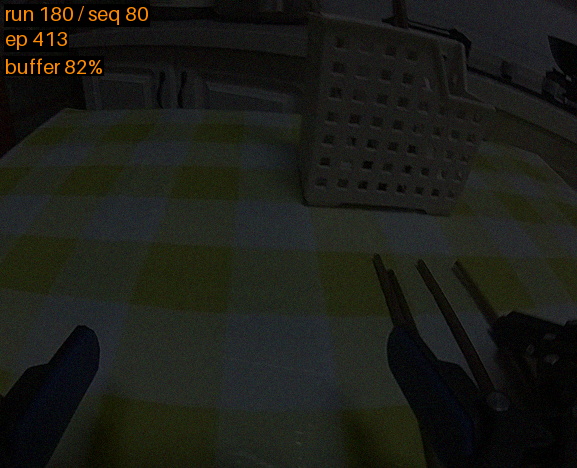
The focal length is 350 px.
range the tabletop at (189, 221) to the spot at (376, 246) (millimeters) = 140
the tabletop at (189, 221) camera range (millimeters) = 254
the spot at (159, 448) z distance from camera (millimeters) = 125
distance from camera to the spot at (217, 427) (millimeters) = 138
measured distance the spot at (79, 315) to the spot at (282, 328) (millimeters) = 117
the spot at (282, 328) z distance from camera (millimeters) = 188
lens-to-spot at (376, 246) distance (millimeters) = 255
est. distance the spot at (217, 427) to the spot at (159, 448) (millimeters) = 28
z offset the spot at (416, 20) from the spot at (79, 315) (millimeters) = 757
